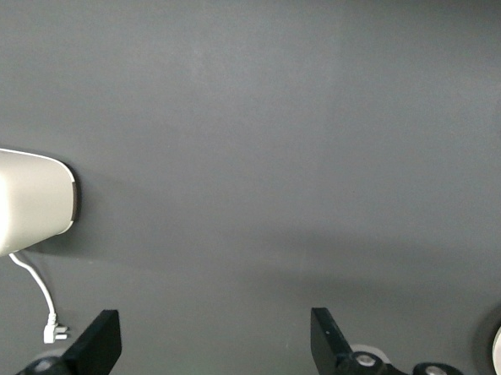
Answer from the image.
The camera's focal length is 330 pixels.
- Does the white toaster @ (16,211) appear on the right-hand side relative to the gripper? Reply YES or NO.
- NO
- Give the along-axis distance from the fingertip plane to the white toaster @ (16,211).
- roughly 275 millimetres
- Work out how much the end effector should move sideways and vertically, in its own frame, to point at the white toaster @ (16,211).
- left: 287 millimetres, then up: 31 millimetres
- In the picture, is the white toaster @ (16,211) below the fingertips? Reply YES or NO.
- NO
